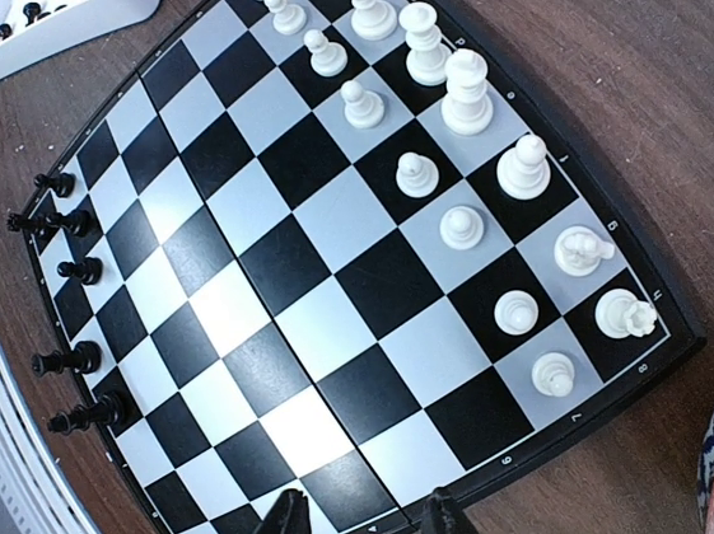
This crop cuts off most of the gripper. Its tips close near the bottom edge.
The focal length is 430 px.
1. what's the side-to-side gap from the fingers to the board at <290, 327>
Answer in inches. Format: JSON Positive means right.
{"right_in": -1}
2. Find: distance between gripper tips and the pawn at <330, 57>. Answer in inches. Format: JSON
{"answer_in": 6}
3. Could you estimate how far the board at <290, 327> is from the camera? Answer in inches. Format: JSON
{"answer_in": 7}
